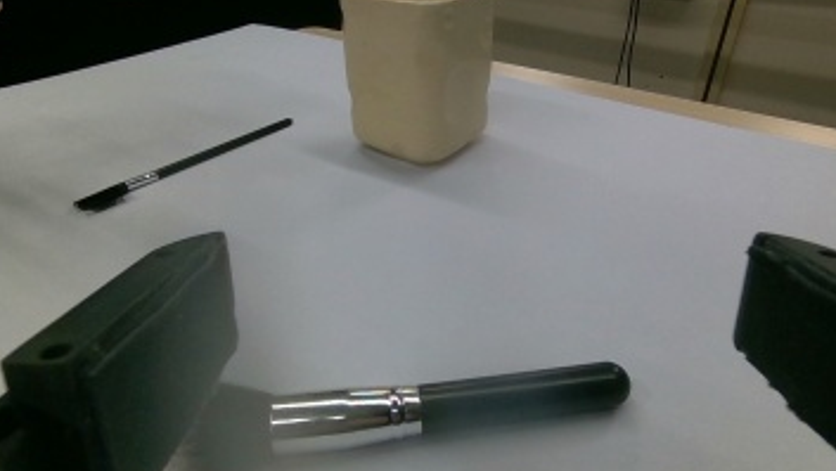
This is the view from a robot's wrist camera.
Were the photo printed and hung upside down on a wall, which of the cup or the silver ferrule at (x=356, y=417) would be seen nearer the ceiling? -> The silver ferrule.
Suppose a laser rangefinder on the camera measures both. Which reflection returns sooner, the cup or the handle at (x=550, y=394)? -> The handle.
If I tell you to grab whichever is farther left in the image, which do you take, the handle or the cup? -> The cup.
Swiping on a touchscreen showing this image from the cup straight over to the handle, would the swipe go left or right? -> Right.
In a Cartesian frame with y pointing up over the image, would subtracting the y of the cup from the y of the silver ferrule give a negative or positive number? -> Negative.
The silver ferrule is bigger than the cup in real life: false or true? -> False.
